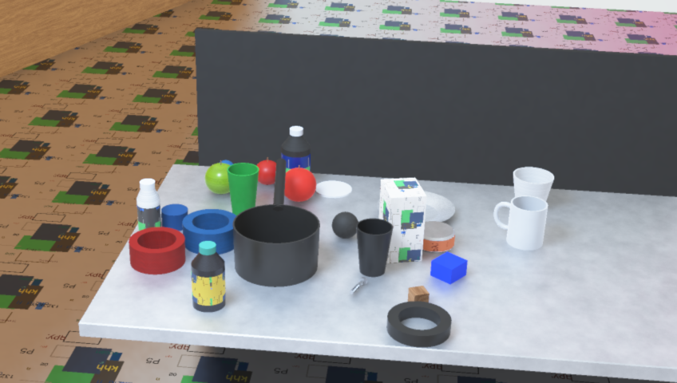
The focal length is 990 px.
Prompt: How far is the can near (x=437, y=237) from where the picture was taken?
Response: 2.03 m

Prompt: Looking at this photo, what's the depth of the mug near (x=524, y=222)?
Response: 2.04 m

Prompt: Camera distance of the cup near (x=243, y=186)?
Response: 2.12 m

